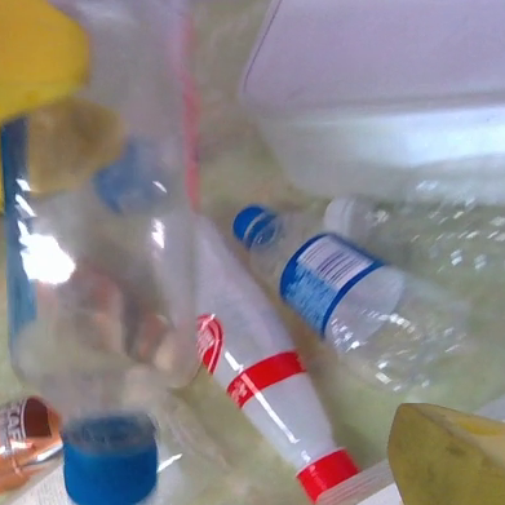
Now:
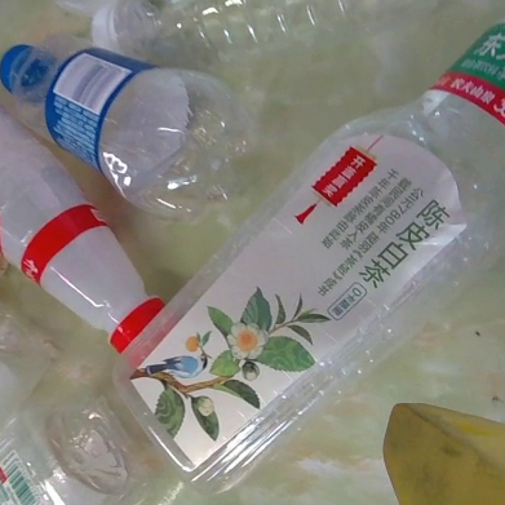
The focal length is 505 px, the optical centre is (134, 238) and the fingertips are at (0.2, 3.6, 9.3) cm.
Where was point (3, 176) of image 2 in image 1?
[231, 308]
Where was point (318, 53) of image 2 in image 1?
out of view
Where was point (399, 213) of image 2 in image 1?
out of view
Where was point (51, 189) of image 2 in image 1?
[268, 330]
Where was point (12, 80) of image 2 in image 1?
[247, 236]
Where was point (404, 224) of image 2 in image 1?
out of view
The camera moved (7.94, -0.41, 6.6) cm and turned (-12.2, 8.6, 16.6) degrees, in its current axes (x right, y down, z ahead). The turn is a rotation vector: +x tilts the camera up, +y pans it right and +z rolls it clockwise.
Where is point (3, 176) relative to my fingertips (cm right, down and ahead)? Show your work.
In image 1: (231, 308)
Lens distortion: small
Without the rotation = (231, 308) rotated by (12.2, -8.6, -16.6) degrees = (155, 182)
Parallax in x = 155 - 3 = 152 px
Pixels from centre = 155 - 134 = 21 px
Depth = (focal length · move right - pixels from centre · move ahead) / parallax = (505 · 7.94 - 21 · 6.6) / 152 = (4009.7 - 138.6) / 152 = 3871.1 / 152 = 25.5 cm
Right of the camera = (x - centre x) · depth / focal length = (3 - 134) · 25.5 / 505 = -6.6 cm
Down from the camera = (y - centre y) · depth / focal length = (176 - 238) · 25.5 / 505 = -3.1 cm
From the fingertips = (right, down, depth) - fingertips = (-6.6, -3.1, 25.5) - (0.2, 3.6, 9.3) = (-6.8, -6.7, 16.2) cm
Is that point where the fingertips would close? no
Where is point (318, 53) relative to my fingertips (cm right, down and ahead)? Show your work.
In image 1: out of view, so can't triangulate
Estimated depth ≈ 23.0 cm
Right of the camera = (x - centre x) · depth / focal length = (318 - 134) · 23.0 / 505 = 8.4 cm
Down from the camera = (y - centre y) · depth / focal length = (53 - 238) · 23.0 / 505 = -8.4 cm
From the fingertips = (right, down, depth) - fingertips = (8.4, -8.4, 23.0) - (0.2, 3.6, 9.3) = (8.2, -12.0, 13.7) cm
Is that point where the fingertips would close? no
